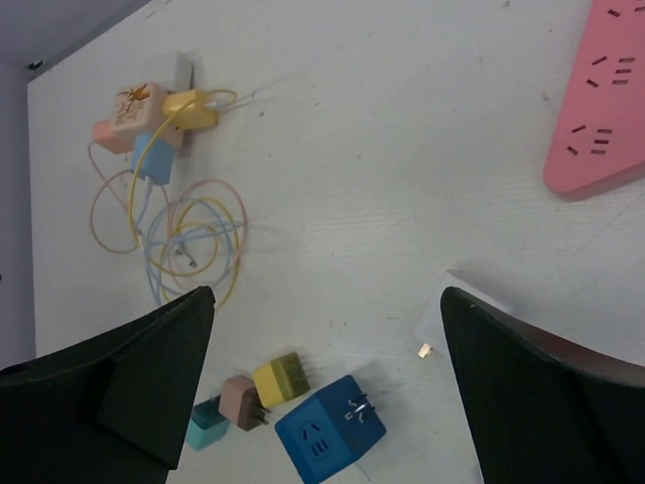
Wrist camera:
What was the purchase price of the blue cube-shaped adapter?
The purchase price of the blue adapter cannot be determined from the photo.
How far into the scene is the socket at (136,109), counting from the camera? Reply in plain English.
Close to 42.1 cm.
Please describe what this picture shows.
The picture shows a white tabletop holding several small colored chargers, a tangle of thin cables, a blue cube-shaped adapter and part of a pink power strip, with two black gripper fingers in the foreground.
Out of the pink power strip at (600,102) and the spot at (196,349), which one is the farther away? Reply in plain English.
My answer is the pink power strip at (600,102).
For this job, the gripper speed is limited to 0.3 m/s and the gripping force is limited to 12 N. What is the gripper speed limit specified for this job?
The gripper speed limit specified for this job is 0.3 m/s.
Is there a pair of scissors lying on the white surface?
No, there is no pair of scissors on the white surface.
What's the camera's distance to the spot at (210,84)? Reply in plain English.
It's roughly 46.8 cm from the lens.
